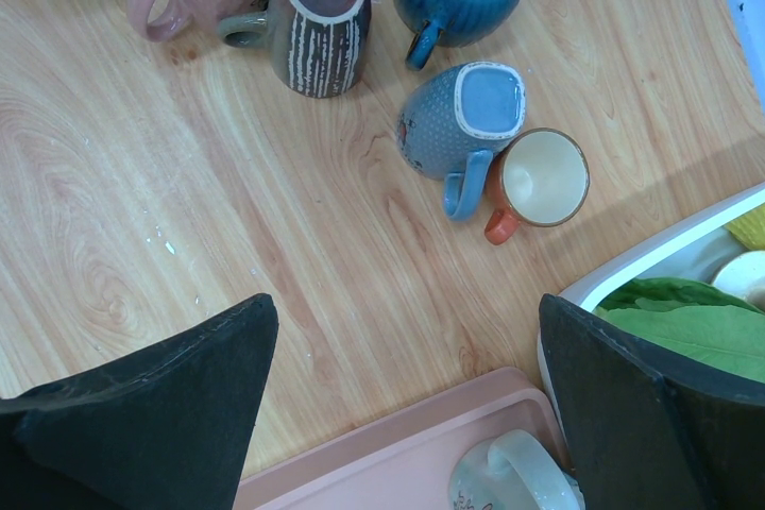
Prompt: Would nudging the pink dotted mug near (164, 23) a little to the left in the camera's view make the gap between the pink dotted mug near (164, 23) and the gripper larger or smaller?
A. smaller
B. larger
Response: B.

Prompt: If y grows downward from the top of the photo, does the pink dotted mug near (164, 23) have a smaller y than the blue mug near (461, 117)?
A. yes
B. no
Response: A.

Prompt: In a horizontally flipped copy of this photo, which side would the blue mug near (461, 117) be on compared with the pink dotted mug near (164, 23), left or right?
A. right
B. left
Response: B.

